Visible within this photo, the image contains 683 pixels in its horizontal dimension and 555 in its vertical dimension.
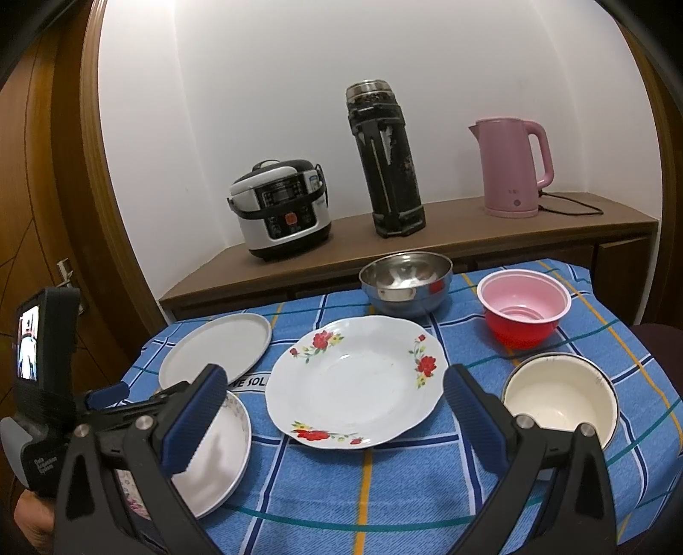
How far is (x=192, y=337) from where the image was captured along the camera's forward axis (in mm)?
427

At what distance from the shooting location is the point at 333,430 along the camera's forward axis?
0.667ft

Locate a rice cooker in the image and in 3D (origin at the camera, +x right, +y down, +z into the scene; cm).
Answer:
(282, 209), at (-10.3, -16.6, 50.5)

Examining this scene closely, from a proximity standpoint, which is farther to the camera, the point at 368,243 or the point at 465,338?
the point at 368,243

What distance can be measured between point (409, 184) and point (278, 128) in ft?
1.649

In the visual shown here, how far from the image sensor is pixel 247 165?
0.771 meters

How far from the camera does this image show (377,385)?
24.8 centimetres

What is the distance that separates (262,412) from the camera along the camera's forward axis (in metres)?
0.249

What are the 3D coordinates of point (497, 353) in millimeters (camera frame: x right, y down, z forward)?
(175, 66, 235)

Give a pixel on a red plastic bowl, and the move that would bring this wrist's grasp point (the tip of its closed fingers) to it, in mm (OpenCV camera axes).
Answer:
(523, 310), offset (243, -13, 141)

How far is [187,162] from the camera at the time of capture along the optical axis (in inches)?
27.41

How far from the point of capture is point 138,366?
37.5 centimetres

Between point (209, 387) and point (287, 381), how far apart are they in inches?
7.15

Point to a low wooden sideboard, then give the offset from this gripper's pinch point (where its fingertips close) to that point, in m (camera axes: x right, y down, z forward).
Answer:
(448, 243), offset (0.198, -0.119, 0.286)

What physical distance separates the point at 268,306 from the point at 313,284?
0.092 m

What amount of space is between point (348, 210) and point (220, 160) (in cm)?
48.6

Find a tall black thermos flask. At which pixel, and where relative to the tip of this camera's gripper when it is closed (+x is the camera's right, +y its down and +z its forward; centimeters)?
[386,160], offset (9.8, -27.9, 30.5)

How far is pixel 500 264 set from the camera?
0.409 meters

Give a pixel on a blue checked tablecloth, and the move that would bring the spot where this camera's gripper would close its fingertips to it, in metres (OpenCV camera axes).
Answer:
[384,478], offset (0.038, 0.104, 0.028)

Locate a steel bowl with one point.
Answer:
(406,284)

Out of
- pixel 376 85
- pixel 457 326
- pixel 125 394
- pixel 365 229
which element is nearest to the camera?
pixel 125 394

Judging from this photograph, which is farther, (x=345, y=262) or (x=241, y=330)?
(x=345, y=262)

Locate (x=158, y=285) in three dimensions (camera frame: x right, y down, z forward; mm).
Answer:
(-455, -17, 568)
